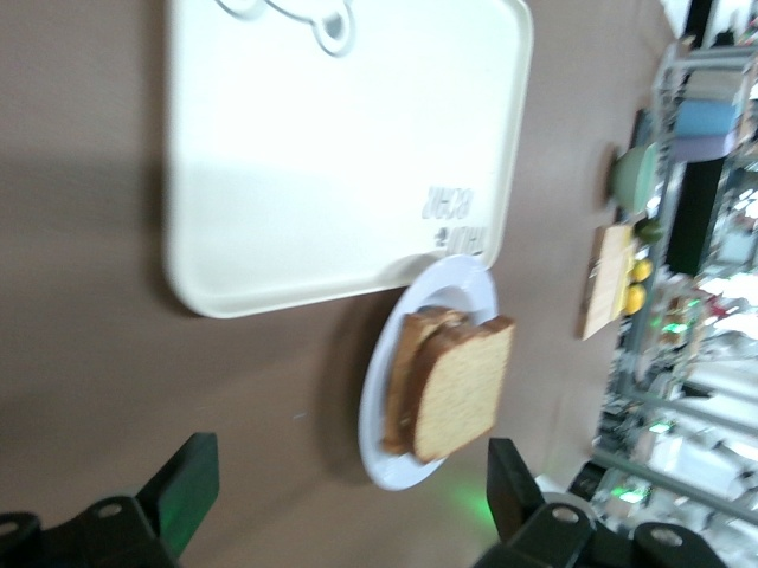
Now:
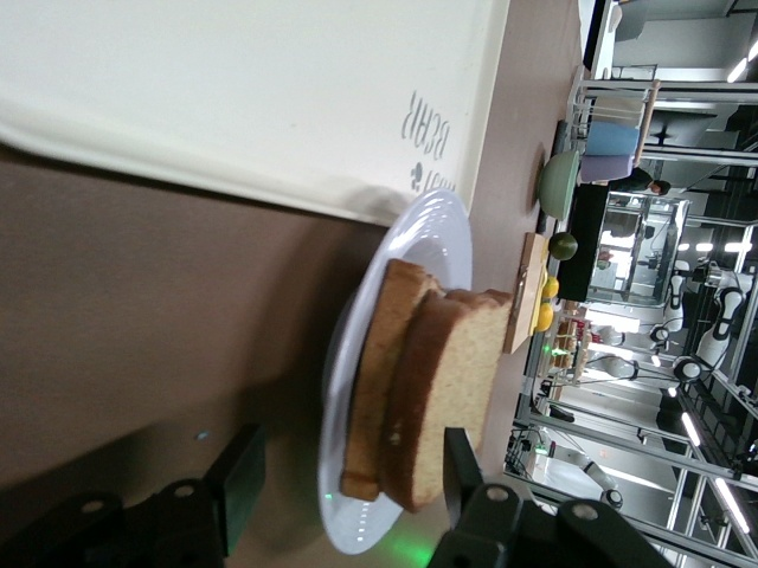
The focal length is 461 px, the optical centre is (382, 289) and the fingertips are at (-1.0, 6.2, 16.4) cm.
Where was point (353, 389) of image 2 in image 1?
[386, 390]
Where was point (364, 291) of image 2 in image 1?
[387, 336]
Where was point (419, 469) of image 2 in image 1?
[423, 440]
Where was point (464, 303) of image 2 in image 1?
[452, 340]
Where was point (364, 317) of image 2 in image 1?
[387, 351]
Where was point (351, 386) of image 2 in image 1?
[383, 388]
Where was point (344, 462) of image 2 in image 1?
[380, 431]
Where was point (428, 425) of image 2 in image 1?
[424, 415]
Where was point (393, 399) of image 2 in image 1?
[405, 399]
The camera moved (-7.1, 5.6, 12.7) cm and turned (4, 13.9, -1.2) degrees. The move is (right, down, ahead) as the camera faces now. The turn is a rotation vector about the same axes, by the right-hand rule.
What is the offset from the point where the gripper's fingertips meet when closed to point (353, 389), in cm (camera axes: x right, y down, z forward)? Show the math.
Match in image 1: (386, 390)
Lens distortion: small
Without the rotation = (386, 390) rotated by (-4, -13.9, 1.2) degrees = (269, 427)
Shift in x = 269 - 353 = -84 px
Pixels from centre = 269 - 382 = -113 px
Depth = (focal length · move right - pixels from centre · move ahead) / shift = (461 · (-7.1) - (-113) · 12.7) / (-84) = (-3273.1 - (-1435.1)) / (-84) = -1838 / (-84) = 21.9 cm
Right of the camera = (x - centre x) · depth / focal length = (353 - 382) · 21.9 / 461 = -1.4 cm
Down from the camera = (y - centre y) · depth / focal length = (389 - 289) · 21.9 / 461 = 4.8 cm
From the fingertips = (right, down, depth) - fingertips = (-1.4, 4.8, 21.9) - (-1.0, 6.2, 16.4) = (-0.4, -1.4, 5.5) cm
Between the fingers? no
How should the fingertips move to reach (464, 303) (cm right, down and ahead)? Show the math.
Match in image 1: (452, 340)
Lens distortion: small
Without the rotation = (452, 340) rotated by (-4, -13.9, 1.2) degrees = (338, 373)
Shift in x = 338 - 464 = -126 px
Pixels from centre = 338 - 382 = -44 px
Depth = (focal length · move right - pixels from centre · move ahead) / shift = (461 · (-7.1) - (-44) · 12.7) / (-126) = (-3273.1 - (-558.8)) / (-126) = -2714.3 / (-126) = 21.5 cm
Right of the camera = (x - centre x) · depth / focal length = (464 - 382) · 21.5 / 461 = 3.8 cm
Down from the camera = (y - centre y) · depth / focal length = (303 - 289) · 21.5 / 461 = 0.7 cm
From the fingertips = (right, down, depth) - fingertips = (3.8, 0.7, 21.5) - (-1.0, 6.2, 16.4) = (4.8, -5.5, 5.1) cm
Between the fingers? no
